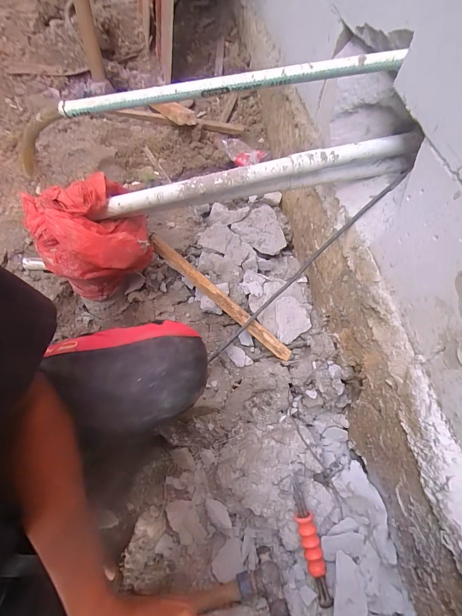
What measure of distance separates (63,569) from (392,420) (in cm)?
47.8

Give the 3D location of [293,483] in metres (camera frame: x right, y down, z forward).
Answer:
(0.111, 0.315, 0.549)

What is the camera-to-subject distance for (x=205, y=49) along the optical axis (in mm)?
1412

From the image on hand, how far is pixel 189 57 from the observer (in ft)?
4.36

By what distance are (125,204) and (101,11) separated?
1.68m

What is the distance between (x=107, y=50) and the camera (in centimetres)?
137.7

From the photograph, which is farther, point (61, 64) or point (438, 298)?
point (61, 64)

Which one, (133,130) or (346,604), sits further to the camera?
(133,130)

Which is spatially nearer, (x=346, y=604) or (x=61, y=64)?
(x=346, y=604)

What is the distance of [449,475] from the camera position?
39.6 cm

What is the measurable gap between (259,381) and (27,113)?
1423mm

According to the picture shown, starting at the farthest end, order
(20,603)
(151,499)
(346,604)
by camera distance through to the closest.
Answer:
(151,499) → (346,604) → (20,603)

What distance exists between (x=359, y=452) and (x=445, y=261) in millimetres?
417

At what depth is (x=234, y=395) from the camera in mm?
653

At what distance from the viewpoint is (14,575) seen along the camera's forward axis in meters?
0.34

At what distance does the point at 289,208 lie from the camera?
0.89 metres

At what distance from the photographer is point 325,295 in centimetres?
70.3

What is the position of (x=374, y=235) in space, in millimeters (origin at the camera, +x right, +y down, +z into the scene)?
(259, -130, 550)

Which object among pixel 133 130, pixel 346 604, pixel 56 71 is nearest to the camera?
pixel 346 604

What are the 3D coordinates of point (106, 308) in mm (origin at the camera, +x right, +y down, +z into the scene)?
(-292, 1, 715)

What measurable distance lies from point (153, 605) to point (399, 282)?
20.43 inches

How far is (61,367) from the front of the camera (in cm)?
38.6

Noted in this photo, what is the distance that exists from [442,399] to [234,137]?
3.263 ft
